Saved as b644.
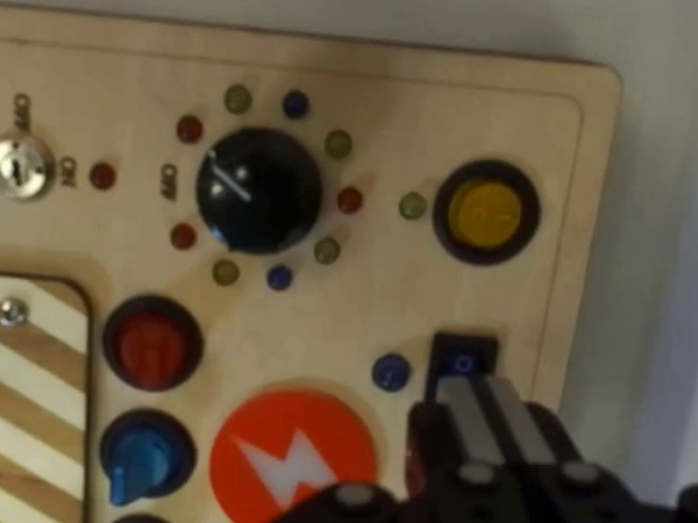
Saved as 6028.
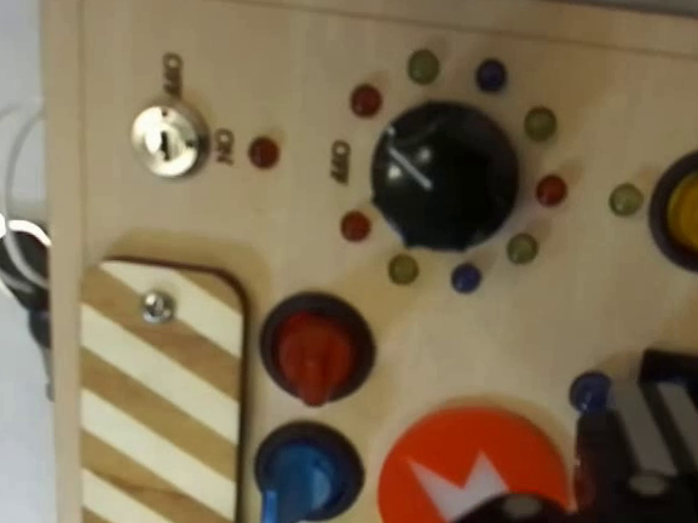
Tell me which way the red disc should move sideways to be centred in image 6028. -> left
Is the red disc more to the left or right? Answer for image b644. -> left
